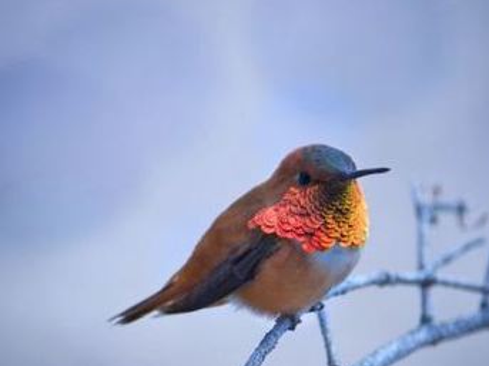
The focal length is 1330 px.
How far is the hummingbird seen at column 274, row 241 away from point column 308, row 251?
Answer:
0.9 centimetres
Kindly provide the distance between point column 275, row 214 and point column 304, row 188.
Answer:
1.0 centimetres
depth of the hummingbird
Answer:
33.2 centimetres
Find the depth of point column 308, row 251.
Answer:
33.1 centimetres
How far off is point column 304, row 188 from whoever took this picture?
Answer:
32.4 centimetres
